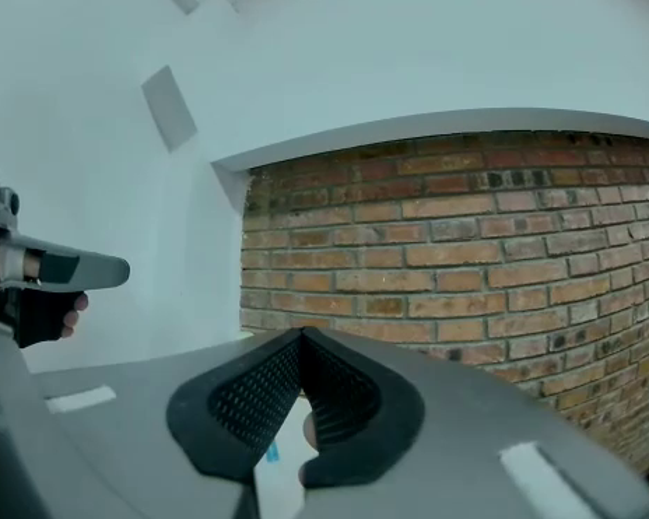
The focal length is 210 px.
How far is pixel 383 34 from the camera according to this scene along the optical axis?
0.36 meters

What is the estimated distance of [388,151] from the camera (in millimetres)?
515

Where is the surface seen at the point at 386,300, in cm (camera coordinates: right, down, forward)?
(14.9, 9.9, 50.6)

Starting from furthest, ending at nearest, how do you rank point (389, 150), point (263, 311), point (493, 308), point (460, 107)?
1. point (263, 311)
2. point (389, 150)
3. point (493, 308)
4. point (460, 107)

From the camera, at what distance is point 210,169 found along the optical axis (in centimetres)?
51.9

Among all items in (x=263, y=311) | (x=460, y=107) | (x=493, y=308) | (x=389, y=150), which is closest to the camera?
(x=460, y=107)

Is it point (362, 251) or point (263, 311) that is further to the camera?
point (263, 311)

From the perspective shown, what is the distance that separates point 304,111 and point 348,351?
51.3 centimetres

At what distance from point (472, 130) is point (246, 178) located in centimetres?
67.2

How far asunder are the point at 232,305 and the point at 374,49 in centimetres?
81.7

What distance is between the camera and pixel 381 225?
20.40 inches

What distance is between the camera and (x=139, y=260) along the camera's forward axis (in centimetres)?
45.4

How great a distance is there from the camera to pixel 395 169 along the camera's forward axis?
20.08 inches

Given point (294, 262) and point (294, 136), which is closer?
point (294, 136)

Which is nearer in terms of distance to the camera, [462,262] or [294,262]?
[462,262]

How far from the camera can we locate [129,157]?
399mm

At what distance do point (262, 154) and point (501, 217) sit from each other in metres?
0.63

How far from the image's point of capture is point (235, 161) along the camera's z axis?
52.2cm

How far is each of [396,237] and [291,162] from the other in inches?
15.01

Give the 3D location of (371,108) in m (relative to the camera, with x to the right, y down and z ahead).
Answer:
(0.107, -0.317, 0.376)

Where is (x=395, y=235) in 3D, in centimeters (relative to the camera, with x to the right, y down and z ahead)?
(17.4, -5.6, 50.7)

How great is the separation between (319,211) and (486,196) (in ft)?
1.43

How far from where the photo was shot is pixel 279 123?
0.44 metres
